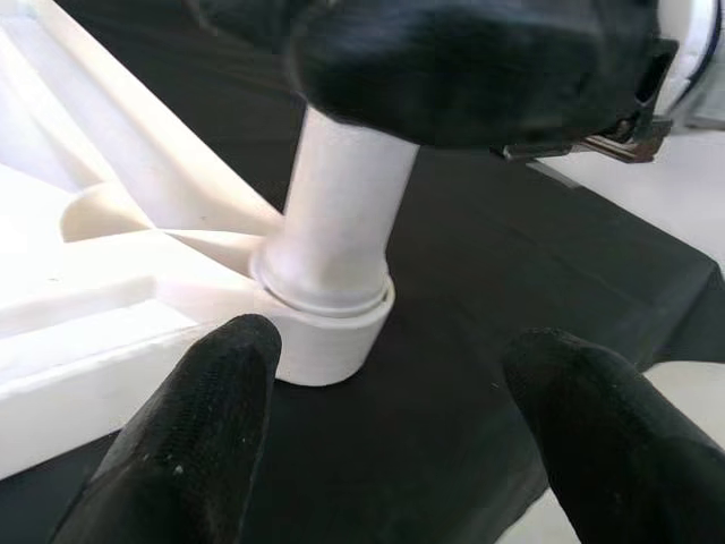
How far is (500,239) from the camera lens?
1.310 feet

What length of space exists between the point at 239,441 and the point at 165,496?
0.69 inches

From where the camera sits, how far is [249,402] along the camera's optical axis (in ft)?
0.26

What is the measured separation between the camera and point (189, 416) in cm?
6.5

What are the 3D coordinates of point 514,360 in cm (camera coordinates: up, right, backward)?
(-1.9, 3.2, -10.0)

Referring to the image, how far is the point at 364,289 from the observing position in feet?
0.62

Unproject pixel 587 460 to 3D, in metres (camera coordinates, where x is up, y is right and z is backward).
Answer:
(-0.030, 0.035, -0.074)

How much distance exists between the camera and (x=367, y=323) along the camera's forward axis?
196mm

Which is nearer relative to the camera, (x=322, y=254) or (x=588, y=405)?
(x=588, y=405)

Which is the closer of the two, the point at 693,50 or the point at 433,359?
the point at 693,50

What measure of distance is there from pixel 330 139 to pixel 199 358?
9.5 centimetres

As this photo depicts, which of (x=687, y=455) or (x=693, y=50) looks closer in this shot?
(x=687, y=455)

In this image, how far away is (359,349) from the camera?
0.21 m

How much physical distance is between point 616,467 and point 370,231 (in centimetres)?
11.8

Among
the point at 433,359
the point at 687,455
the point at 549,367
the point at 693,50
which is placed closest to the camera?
the point at 687,455

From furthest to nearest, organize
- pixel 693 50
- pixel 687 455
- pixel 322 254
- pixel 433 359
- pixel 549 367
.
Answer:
pixel 433 359, pixel 322 254, pixel 693 50, pixel 549 367, pixel 687 455

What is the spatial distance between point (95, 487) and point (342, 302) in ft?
0.43

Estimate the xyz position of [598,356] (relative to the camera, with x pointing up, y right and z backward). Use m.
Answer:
(-0.014, 0.039, -0.078)

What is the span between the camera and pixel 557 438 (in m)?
0.08

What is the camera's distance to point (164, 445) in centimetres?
6.0

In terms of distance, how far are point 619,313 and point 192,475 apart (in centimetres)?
37.9

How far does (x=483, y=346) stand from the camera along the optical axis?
0.28 m

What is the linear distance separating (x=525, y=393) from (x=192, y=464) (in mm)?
65
